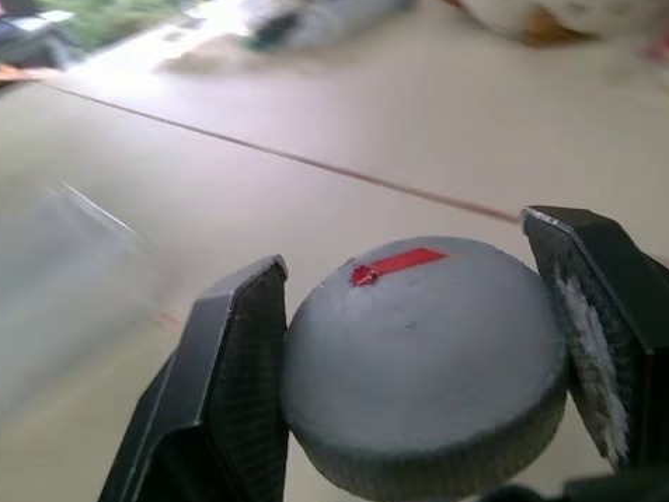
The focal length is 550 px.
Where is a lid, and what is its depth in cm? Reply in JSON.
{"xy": [424, 365], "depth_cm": 7.7}
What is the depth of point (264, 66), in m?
0.47
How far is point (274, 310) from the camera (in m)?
0.09
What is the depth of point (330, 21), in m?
0.49
